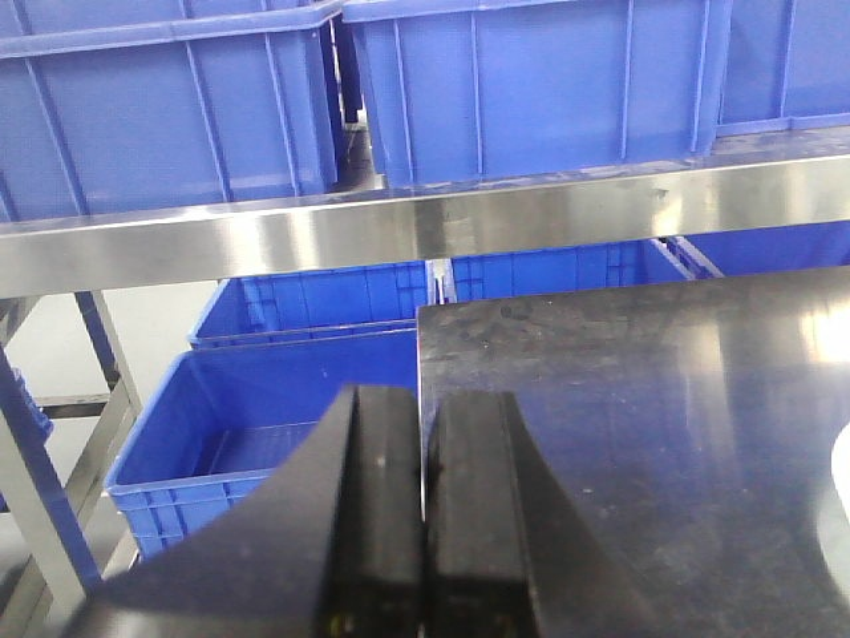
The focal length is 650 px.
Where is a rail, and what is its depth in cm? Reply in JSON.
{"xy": [400, 233], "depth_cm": 57.4}
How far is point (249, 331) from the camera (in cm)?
143.5
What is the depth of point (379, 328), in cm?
112.1
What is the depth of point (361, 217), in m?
0.569
